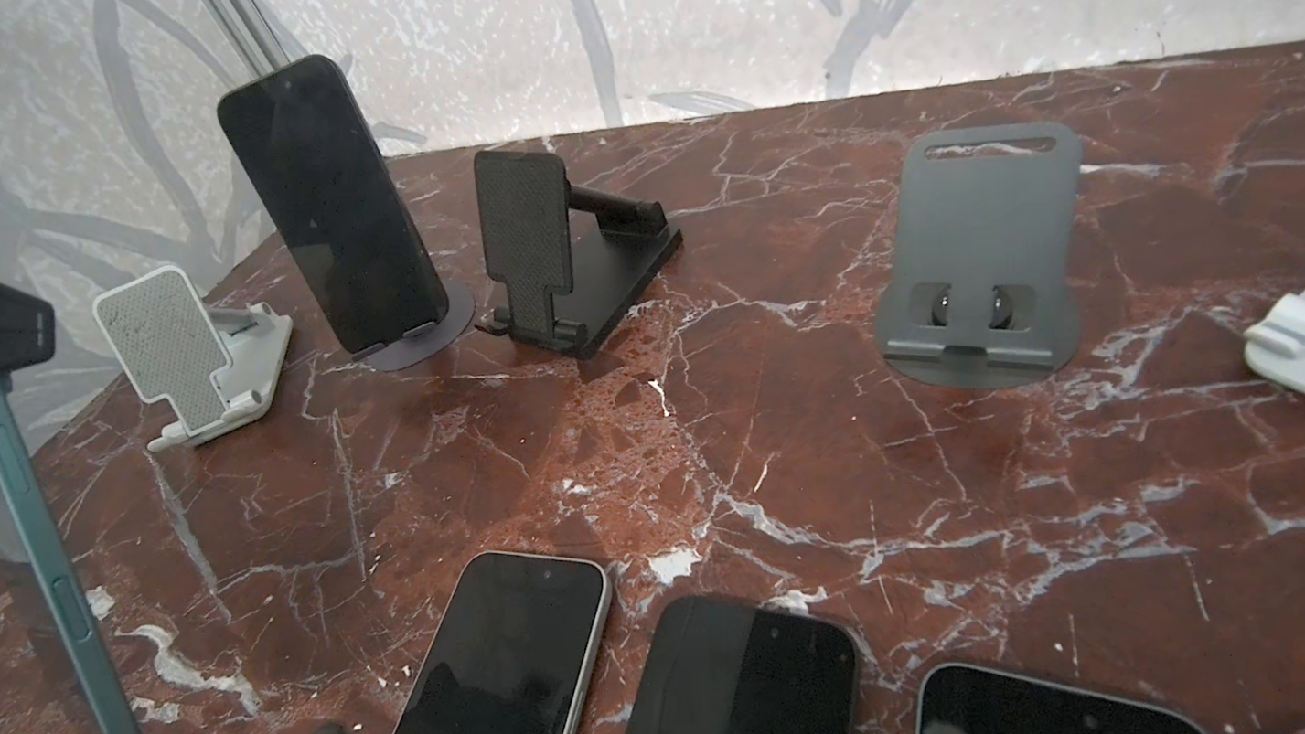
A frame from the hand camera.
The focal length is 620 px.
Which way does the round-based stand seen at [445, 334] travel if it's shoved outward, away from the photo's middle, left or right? left
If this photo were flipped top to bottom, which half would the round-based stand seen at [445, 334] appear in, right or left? left
